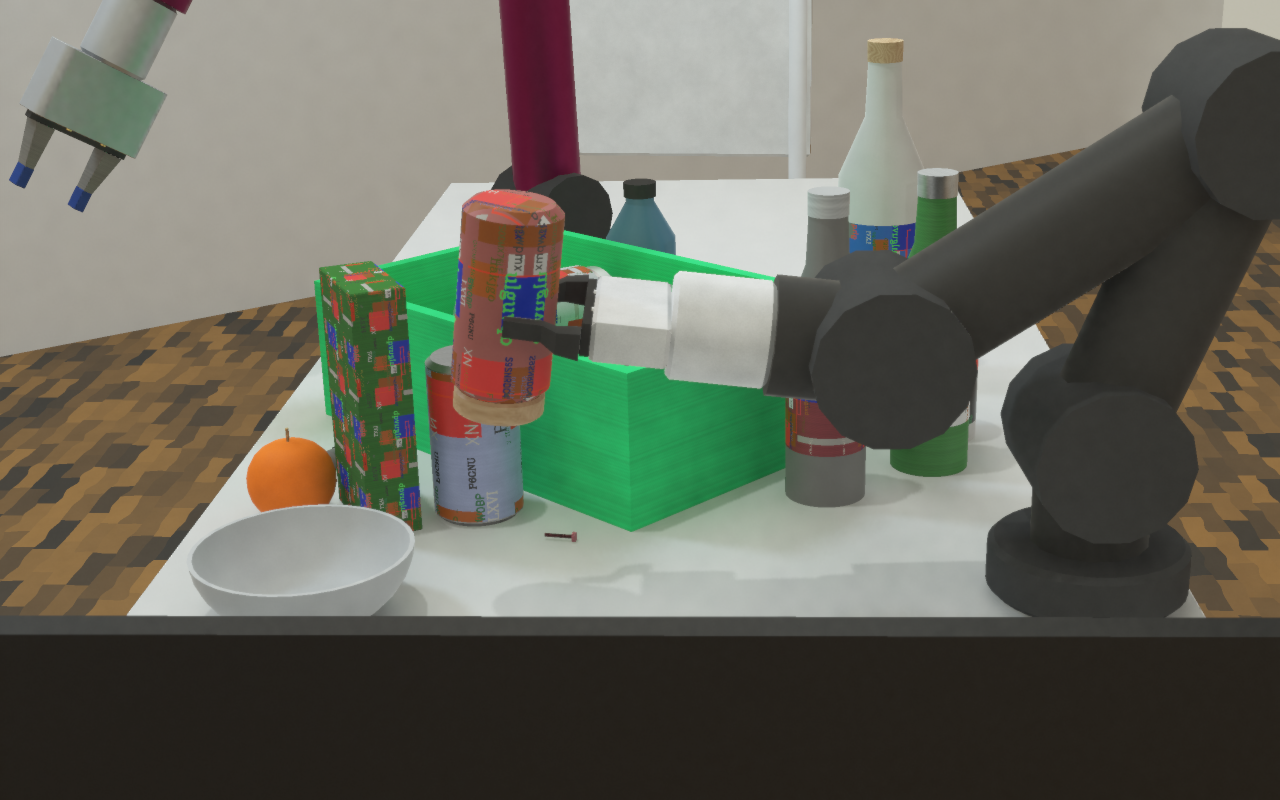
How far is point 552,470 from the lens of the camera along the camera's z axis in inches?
50.06

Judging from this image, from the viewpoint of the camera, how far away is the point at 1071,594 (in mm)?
1056

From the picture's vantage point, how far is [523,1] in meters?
1.642

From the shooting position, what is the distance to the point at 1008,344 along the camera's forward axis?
162.3 centimetres

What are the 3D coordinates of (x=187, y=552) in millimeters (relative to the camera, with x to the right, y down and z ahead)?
(-321, 108, 1208)

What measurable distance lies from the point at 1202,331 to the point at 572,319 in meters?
0.593

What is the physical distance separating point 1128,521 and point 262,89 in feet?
10.459

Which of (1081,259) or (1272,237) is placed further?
(1272,237)

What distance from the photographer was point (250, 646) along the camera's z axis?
808 mm

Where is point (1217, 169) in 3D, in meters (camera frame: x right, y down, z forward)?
(0.331, -0.132, 0.976)

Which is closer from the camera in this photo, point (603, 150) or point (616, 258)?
point (616, 258)

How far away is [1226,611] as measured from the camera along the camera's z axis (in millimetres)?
2412

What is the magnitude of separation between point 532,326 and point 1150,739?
0.424 m

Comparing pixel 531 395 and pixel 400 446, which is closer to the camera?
pixel 531 395

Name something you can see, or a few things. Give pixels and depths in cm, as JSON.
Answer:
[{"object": "box", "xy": [371, 390], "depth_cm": 118.9}, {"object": "can", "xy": [469, 456], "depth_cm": 121.8}]

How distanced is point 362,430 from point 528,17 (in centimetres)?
60.5

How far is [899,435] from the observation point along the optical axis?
3.356 ft

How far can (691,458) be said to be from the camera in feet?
4.108
